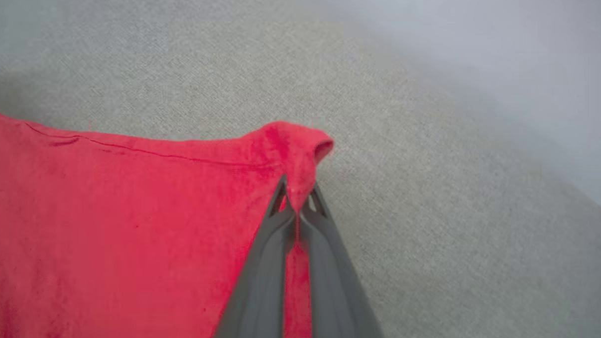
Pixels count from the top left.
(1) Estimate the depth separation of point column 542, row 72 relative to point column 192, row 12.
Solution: Approximately 6.9 cm.
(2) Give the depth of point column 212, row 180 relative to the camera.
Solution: Approximately 18.3 cm.
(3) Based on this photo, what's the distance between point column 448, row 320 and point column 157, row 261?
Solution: Approximately 21.8 cm.
